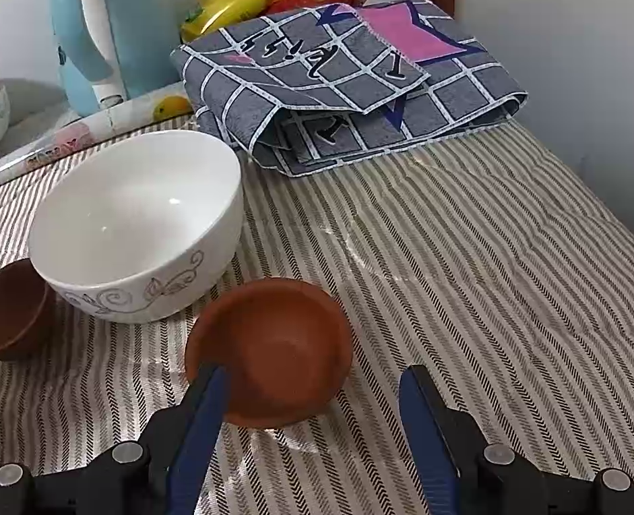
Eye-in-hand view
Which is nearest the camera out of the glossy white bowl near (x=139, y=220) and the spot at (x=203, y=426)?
The spot at (x=203, y=426) is the nearer one.

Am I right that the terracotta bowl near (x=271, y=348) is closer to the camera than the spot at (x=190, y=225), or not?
yep

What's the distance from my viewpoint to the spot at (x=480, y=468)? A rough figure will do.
It's about 7 centimeters away.

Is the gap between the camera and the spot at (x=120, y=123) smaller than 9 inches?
nope

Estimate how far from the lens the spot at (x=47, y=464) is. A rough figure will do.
Depth: 16 centimeters.

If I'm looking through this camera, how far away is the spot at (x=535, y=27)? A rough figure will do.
38 centimeters.

